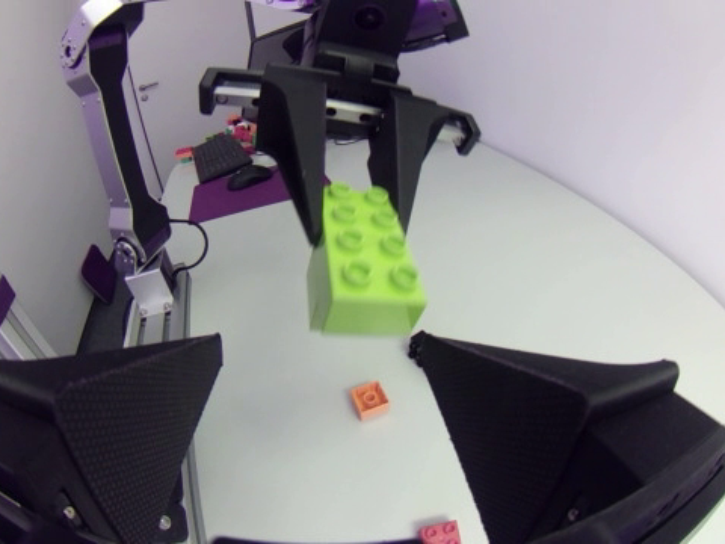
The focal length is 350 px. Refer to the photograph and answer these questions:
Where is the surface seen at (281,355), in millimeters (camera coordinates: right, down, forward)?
(-98, 104, 408)

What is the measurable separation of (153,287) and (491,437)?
46.3cm

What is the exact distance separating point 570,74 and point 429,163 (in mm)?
451

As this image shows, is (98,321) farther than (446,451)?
Yes

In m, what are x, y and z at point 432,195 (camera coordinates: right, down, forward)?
(0.154, -0.163, 0.722)

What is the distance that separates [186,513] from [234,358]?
0.215 metres

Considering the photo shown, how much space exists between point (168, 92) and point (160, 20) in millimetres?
587

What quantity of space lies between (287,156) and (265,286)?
0.386 m

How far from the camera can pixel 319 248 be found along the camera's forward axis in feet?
0.398

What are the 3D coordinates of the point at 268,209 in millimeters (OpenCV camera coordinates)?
(-204, -136, 719)

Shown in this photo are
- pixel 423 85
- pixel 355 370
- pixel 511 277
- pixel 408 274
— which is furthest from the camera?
pixel 423 85

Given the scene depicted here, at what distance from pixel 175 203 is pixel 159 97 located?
1891 millimetres

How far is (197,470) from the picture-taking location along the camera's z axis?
0.924ft

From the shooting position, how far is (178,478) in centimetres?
23.9

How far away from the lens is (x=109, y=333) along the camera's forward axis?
1333 millimetres

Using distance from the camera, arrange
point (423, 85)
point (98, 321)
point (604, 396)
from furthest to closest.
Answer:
point (98, 321) > point (423, 85) > point (604, 396)

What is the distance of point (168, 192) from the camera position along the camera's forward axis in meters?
0.868

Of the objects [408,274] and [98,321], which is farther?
[98,321]

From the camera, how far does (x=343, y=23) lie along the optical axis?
14.3 centimetres

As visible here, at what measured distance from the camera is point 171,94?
1998mm

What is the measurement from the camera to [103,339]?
51.35 inches

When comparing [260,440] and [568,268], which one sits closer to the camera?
[260,440]

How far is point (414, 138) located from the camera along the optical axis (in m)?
0.148
